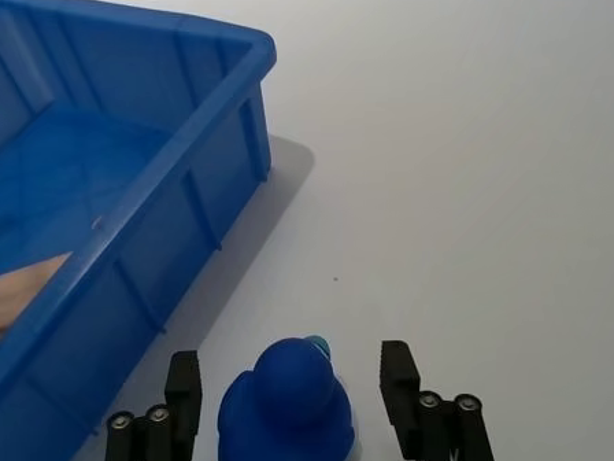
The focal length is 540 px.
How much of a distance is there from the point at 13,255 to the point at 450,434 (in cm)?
21.8

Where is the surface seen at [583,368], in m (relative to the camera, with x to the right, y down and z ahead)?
(0.102, 0.051, 0.206)

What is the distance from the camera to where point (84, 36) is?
27.3 centimetres

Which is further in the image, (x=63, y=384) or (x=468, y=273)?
(x=468, y=273)

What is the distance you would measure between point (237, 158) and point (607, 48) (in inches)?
9.23

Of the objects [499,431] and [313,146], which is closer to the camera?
[499,431]

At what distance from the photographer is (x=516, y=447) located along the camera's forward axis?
0.190 m

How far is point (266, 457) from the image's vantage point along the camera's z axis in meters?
0.169

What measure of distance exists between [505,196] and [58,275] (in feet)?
0.651

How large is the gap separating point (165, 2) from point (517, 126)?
0.276 metres

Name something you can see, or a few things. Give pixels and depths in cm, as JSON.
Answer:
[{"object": "blue duck doll", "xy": [284, 409], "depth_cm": 16.3}]

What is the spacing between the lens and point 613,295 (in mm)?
223

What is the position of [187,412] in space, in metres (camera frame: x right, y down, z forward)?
(-0.033, 0.050, 0.147)

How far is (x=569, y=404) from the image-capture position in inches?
7.79

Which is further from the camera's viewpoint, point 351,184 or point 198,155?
point 351,184

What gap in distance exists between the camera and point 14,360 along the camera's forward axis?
146 mm

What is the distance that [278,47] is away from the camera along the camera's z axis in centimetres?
35.6

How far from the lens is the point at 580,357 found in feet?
0.684
